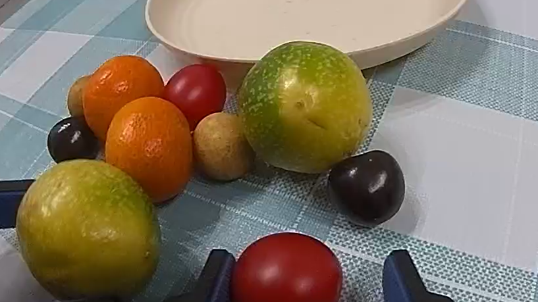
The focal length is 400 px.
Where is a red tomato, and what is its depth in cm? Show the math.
Pixel: (287, 277)
Edges: (234, 269), (338, 298)
Span in the image = √((338 - 234)² + (298 - 269)²) = 108 px
True span ≈ 3.0 cm
Depth = focal length · true span / span in the image = 400 · 3.0 / 108 = 11.1 cm
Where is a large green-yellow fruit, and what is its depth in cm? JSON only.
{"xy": [305, 108], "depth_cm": 12.1}
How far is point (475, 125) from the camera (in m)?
0.167
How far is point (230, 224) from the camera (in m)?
0.150
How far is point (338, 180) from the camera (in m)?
0.133
